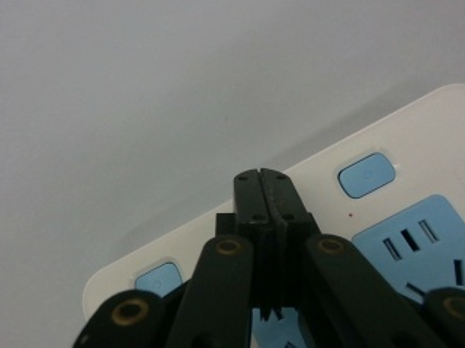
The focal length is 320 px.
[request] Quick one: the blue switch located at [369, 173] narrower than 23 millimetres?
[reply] yep
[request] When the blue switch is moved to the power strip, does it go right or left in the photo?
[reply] right
